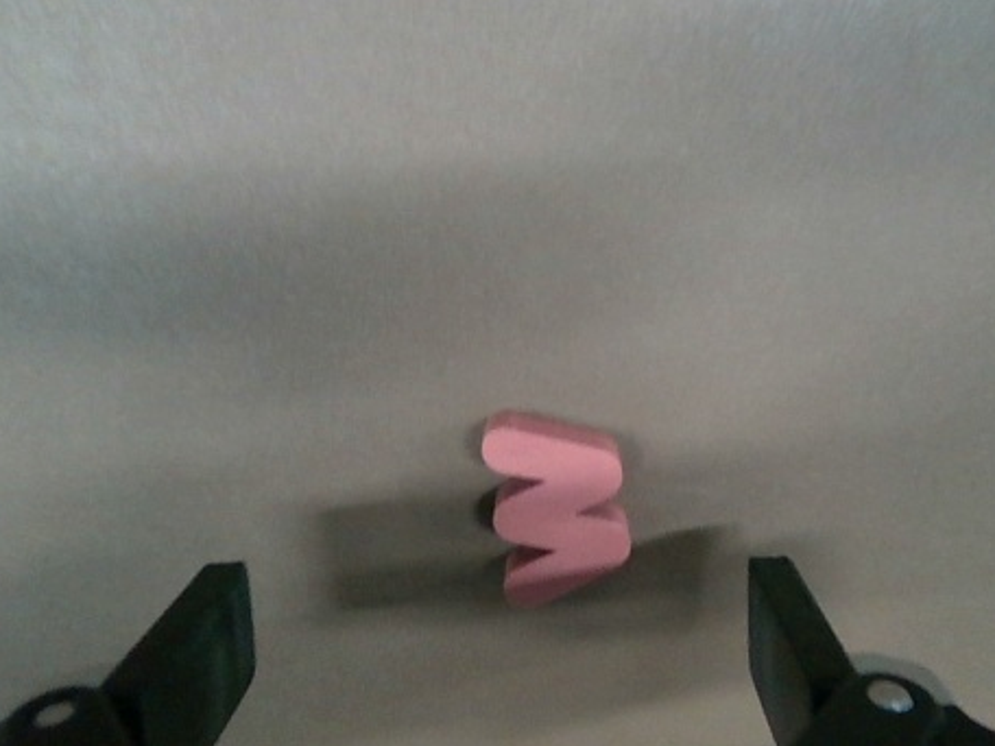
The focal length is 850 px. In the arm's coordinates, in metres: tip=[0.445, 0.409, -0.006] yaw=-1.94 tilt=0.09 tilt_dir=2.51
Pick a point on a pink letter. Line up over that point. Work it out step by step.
Pink letter: at (555, 509)
Where the gripper would land: (501, 570)
Error right in the image: about 0.012 m
Error up in the image: about 0.017 m
Image right, in the arm's axes = (cos(yaw), sin(yaw)) = (cos(-1.94), sin(-1.94)) = (-0.361, -0.933)
Image up, in the arm's axes = (-sin(yaw), cos(yaw)) = (0.933, -0.361)
Move = error right * image right + error up * image up = 0.012 * (-0.361, -0.933) + 0.017 * (0.933, -0.361) = (0.012, -0.017) m
Goal = tip + move = (0.445, 0.409) + (0.012, -0.017) = (0.457, 0.392) m
Distance to move = sqrt(0.012^2 + (-0.017)^2) = 0.021 m
Lined up before moving (within 0.02 m)? 0.021 >= 0.02, so no
